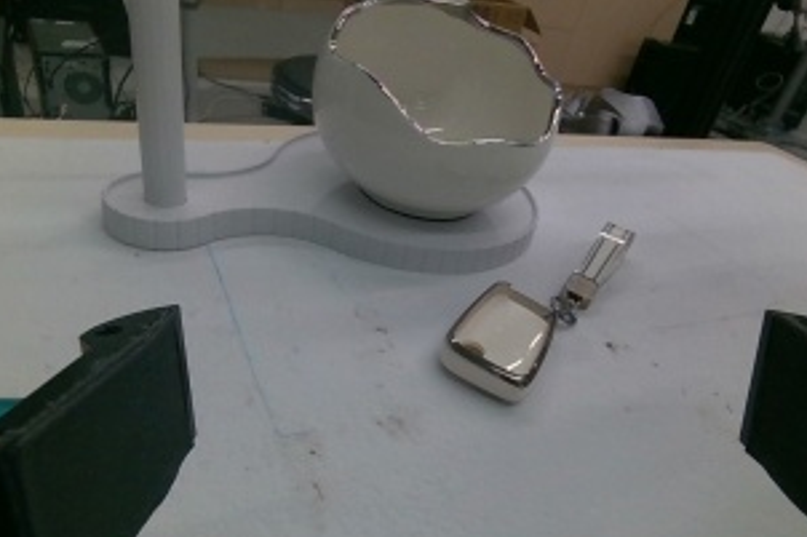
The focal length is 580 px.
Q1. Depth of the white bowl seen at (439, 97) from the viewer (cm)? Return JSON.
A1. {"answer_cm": 36.7}

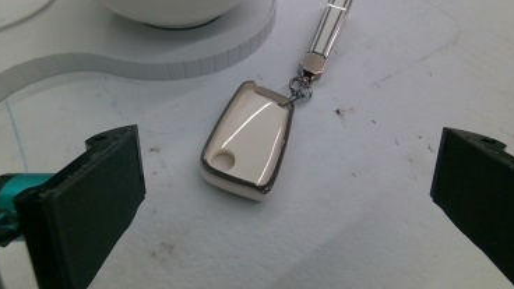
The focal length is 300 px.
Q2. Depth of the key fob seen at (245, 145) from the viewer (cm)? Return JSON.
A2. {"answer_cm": 16.0}

